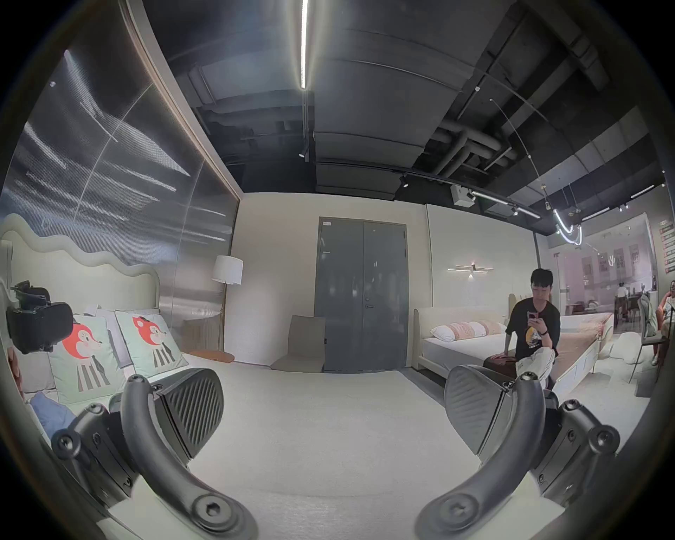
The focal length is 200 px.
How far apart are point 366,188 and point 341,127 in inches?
50.77

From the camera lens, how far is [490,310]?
9.247ft

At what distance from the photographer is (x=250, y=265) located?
2.839 m

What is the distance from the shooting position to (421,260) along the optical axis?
3100mm

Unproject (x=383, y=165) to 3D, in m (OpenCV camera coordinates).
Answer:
(0.615, -1.414, 2.391)

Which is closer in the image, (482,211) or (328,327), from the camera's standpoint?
(328,327)

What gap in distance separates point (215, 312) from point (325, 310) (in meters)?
1.571

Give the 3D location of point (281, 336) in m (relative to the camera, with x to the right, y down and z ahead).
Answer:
(-0.805, 0.935, 2.695)

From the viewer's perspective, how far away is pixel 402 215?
10.535ft

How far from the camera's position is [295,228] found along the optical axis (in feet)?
9.877

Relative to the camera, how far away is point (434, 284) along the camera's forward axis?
3025 millimetres

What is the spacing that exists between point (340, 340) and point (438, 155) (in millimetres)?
3605

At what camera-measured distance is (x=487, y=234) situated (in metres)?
3.322

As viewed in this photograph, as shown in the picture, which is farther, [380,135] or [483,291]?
[483,291]

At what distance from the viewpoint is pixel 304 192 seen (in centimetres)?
313.5

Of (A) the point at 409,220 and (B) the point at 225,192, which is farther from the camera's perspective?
(A) the point at 409,220

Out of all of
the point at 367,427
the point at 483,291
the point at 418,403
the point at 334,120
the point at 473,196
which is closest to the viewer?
the point at 367,427

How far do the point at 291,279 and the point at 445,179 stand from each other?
2.735m

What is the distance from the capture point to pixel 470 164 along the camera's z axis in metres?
3.158

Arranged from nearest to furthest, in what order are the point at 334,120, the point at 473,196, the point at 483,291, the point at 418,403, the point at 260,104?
the point at 418,403, the point at 334,120, the point at 260,104, the point at 473,196, the point at 483,291

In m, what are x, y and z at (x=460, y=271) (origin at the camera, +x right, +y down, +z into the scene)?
(2.157, 0.006, 3.109)

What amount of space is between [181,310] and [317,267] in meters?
1.911

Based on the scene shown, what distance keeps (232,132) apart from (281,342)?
3603 millimetres
